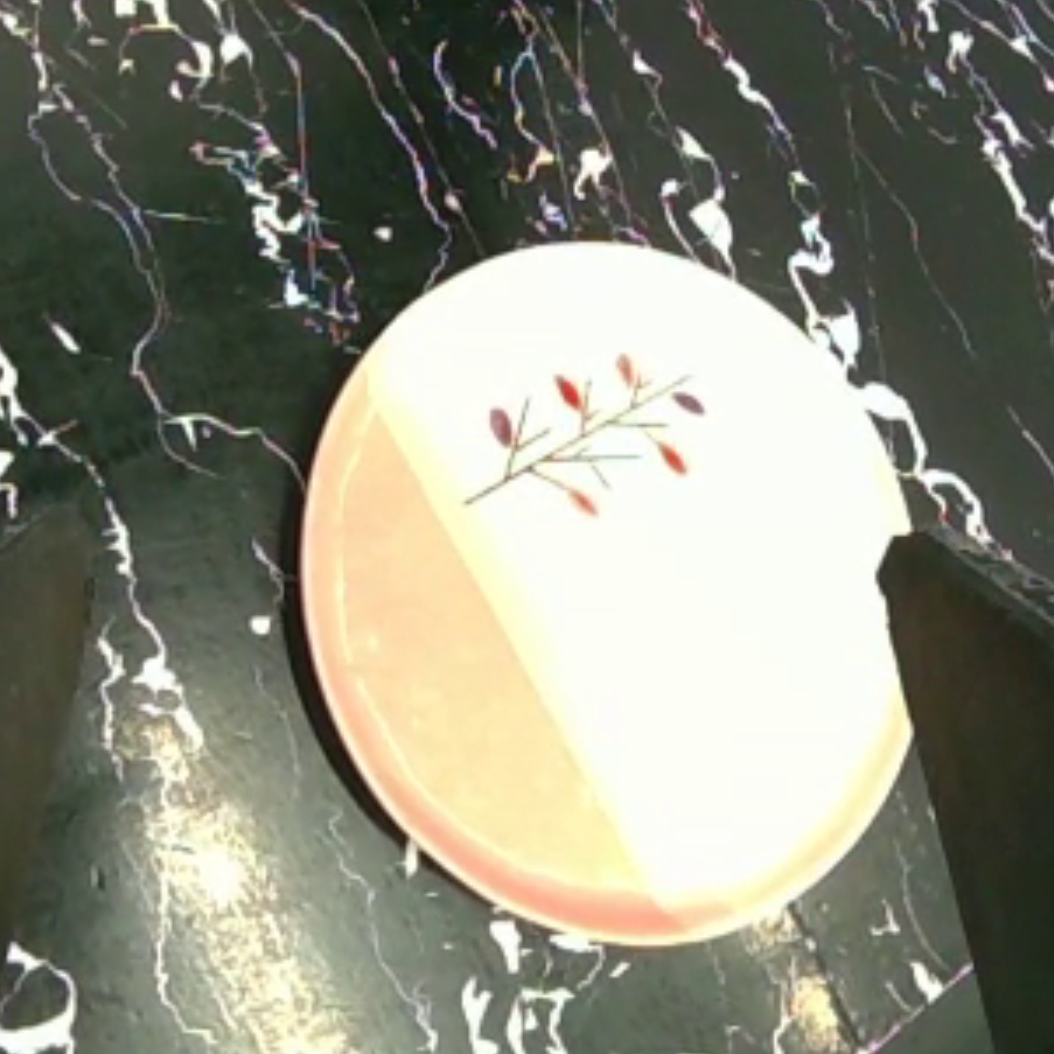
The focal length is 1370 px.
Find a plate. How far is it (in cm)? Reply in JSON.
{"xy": [604, 502], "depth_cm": 41.9}
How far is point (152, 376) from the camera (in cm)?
38.2
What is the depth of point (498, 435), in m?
0.410
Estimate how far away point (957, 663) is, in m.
0.122
